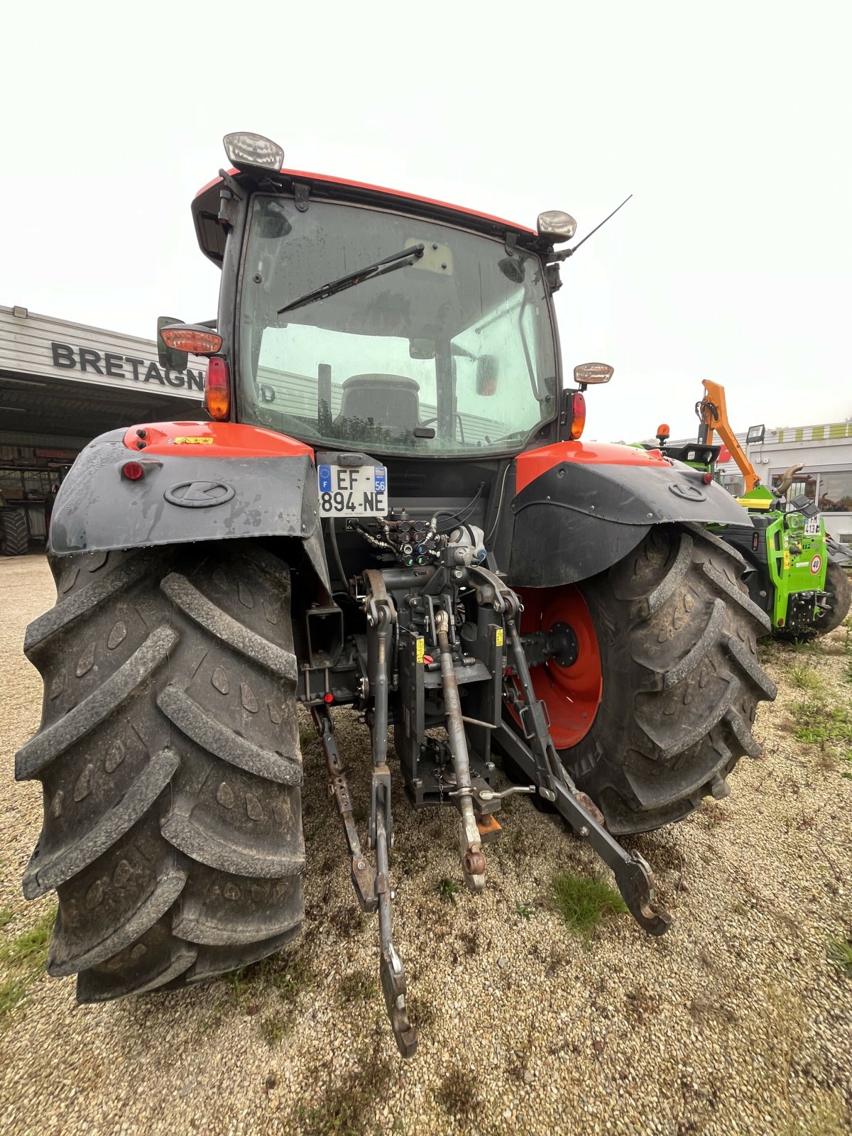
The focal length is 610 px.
Q: Compute the depth of the windshield glass seen at (392, 333) in camera coordinates. No need to be exact.
A: about 2.8 m
Q: Which is at less depth: the rear tire seen at (168, 767) or the tractor roof seen at (356, 197)?
A: the rear tire
Q: What depth does the camera see the license plate seen at (352, 491) at? No need to be exact.
A: about 2.4 m
Q: Estimate the distance from the camera to the spot at pixel (263, 934). No need to be exact.
A: about 1.8 m
Q: In this picture, how far from the camera is the spot at pixel (200, 630)? No need to be exact.
A: about 1.8 m
Q: Say the depth of the spot at pixel (509, 489). No need to be exact.
A: about 3.1 m
Q: Distance of the spot at pixel (141, 799) from the lens? No need to be exact.
A: about 1.6 m
